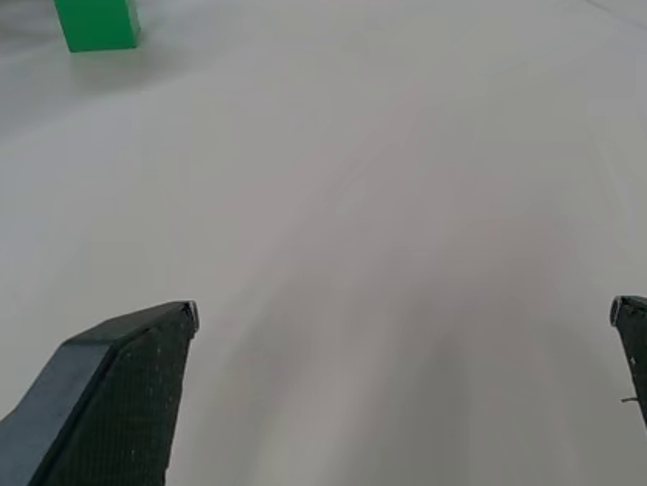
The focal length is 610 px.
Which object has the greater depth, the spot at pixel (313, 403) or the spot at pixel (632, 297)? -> The spot at pixel (313, 403)
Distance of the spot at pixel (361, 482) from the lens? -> Roughly 12.3 centimetres
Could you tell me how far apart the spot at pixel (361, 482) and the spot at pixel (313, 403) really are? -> Roughly 2.3 centimetres
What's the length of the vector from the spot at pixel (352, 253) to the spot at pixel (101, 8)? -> Roughly 17.9 centimetres
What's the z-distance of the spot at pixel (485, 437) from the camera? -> Roughly 12.9 centimetres
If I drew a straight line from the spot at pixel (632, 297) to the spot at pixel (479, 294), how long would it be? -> Roughly 6.9 centimetres
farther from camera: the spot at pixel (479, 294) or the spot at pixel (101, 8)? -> The spot at pixel (101, 8)
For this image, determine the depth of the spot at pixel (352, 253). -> Roughly 18.2 centimetres
